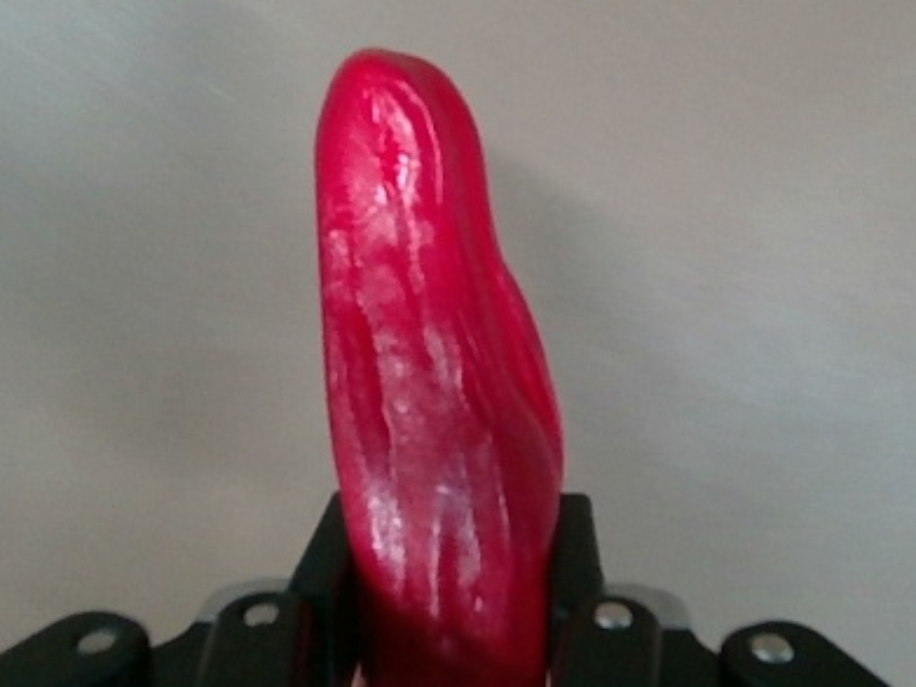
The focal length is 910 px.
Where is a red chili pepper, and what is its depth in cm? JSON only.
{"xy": [439, 378], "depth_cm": 13.0}
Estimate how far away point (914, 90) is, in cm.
28.4
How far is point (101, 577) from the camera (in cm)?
25.3
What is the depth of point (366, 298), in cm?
13.2
